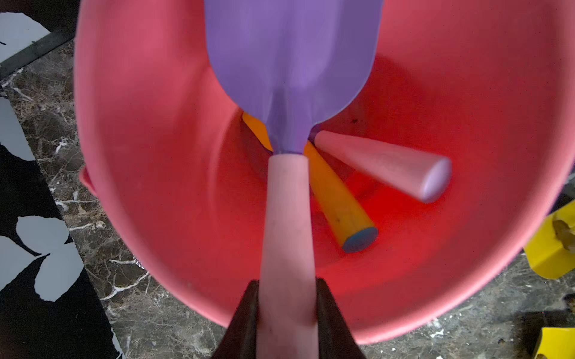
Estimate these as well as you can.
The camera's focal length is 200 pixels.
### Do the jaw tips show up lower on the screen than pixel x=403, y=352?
no

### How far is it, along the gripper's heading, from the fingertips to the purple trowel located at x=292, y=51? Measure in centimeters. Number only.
4.5

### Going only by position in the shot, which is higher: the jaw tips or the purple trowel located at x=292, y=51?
the purple trowel located at x=292, y=51

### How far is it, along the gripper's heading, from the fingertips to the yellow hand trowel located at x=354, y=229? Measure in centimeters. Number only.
2.9

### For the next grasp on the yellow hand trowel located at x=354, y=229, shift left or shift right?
right

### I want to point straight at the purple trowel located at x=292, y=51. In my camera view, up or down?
up

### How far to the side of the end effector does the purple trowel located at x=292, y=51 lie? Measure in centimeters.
0.5 right

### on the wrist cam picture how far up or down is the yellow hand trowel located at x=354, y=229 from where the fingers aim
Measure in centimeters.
0.7 up

